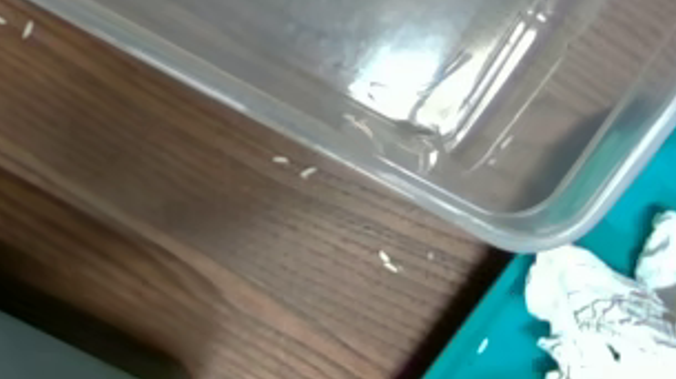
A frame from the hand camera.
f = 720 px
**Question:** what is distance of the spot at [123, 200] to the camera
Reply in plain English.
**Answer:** In camera coordinates, the spot at [123, 200] has a depth of 27.9 cm.

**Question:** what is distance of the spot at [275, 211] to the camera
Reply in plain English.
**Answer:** In camera coordinates, the spot at [275, 211] has a depth of 28.7 cm.

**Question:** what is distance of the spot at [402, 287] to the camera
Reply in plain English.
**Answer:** In camera coordinates, the spot at [402, 287] has a depth of 30.0 cm.

